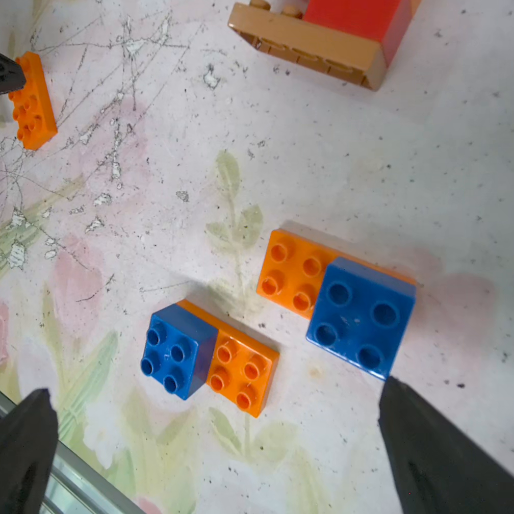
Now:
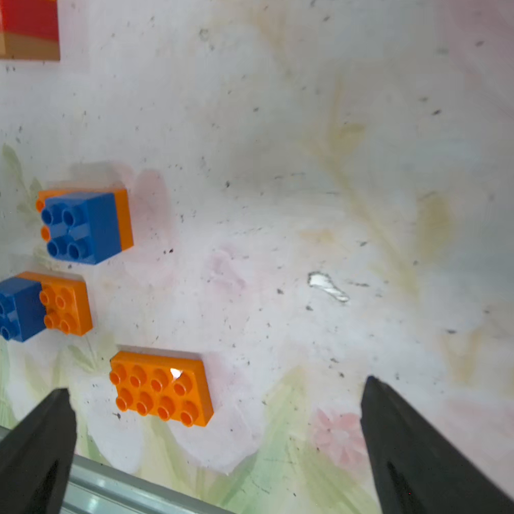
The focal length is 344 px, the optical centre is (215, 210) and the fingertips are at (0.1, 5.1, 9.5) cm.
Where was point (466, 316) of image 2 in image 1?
out of view
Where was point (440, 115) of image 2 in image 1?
out of view
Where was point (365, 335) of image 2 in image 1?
out of view
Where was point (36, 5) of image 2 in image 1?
[404, 20]
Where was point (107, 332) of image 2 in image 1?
[286, 423]
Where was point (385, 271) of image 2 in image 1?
out of view
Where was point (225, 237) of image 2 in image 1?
out of view
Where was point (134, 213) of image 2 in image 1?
[416, 315]
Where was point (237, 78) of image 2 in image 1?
out of view
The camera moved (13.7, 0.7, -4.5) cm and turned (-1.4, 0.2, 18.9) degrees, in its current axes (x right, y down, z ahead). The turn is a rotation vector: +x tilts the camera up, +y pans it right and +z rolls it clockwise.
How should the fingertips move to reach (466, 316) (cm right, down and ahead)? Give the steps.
Same point in image 1: out of view, so can't triangulate
Depth by eye ≈ 12.5 cm
Right of the camera ≈ 9.2 cm
Down from the camera ≈ 3.6 cm
Offset = (right, down, depth) − fingertips = (9.2, 3.6, 12.5) − (0.1, 5.1, 9.5) = (9.1, -1.5, 3.0) cm
Would closing now pinch that exact spot? no
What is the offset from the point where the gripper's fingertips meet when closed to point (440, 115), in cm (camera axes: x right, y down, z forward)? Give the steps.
Same point in image 1: out of view, so can't triangulate
Depth by eye ≈ 11.7 cm
Right of the camera ≈ 7.7 cm
Down from the camera ≈ -3.0 cm
Offset = (right, down, depth) − fingertips = (7.7, -3.0, 11.7) − (0.1, 5.1, 9.5) = (7.6, -8.1, 2.2) cm
Would closing now pinch that exact spot? no
